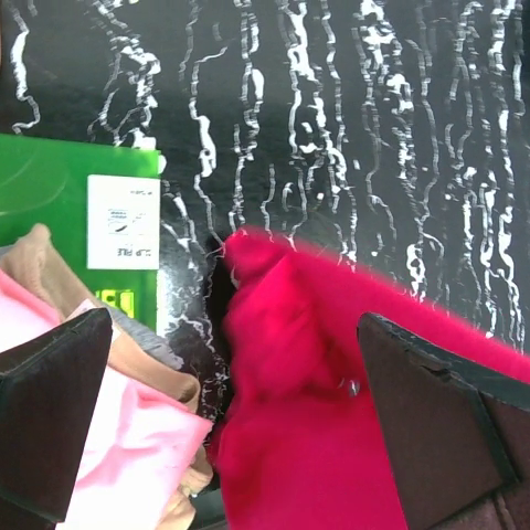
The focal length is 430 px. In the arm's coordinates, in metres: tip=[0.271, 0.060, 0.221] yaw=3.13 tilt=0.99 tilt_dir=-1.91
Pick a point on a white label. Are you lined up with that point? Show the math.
White label: pixel (124, 203)
Spot straight below the gripper: (121, 304)
Offset right in the image ~ -0.001 m
Offset up in the image ~ 0.077 m
Image right, in the arm's axes = (cos(yaw), sin(yaw)) = (cos(3.13), sin(3.13)) = (-1.000, 0.012)
Image up, in the arm's axes = (-sin(yaw), cos(yaw)) = (-0.012, -1.000)
Move = offset right * image right + offset up * image up = -0.001 * (-1.000, 0.012) + 0.077 * (-0.012, -1.000) = (0.000, -0.077) m
Target = tip + move = (0.271, 0.060) + (0.000, -0.077) = (0.271, -0.017) m
Distance to move = sqrt(0.000**2 + (-0.077)**2) = 0.077 m
Lined up (within 0.02 m)? 0.077 >= 0.02, so no
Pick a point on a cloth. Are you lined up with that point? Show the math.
Cloth: pixel (308, 378)
Spot straight below the gripper: (121, 304)
Offset right in the image ~ 0.120 m
Offset up in the image ~ -0.052 m
Image right, in the arm's axes = (cos(yaw), sin(yaw)) = (cos(3.13), sin(3.13)) = (-1.000, 0.012)
Image up, in the arm's axes = (-sin(yaw), cos(yaw)) = (-0.012, -1.000)
Move = offset right * image right + offset up * image up = 0.120 * (-1.000, 0.012) + (-0.052) * (-0.012, -1.000) = (-0.119, 0.053) m
Target = tip + move = (0.271, 0.060) + (-0.119, 0.053) = (0.152, 0.113) m
Distance to move = sqrt((-0.119)**2 + 0.053**2) = 0.130 m
Lined up (within 0.02 m)? 0.130 >= 0.02, so no
